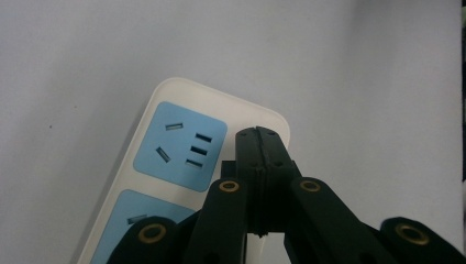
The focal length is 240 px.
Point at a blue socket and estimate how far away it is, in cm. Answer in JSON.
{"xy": [181, 146], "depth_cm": 10.9}
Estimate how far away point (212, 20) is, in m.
0.163
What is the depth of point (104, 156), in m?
0.131
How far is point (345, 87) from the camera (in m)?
0.166
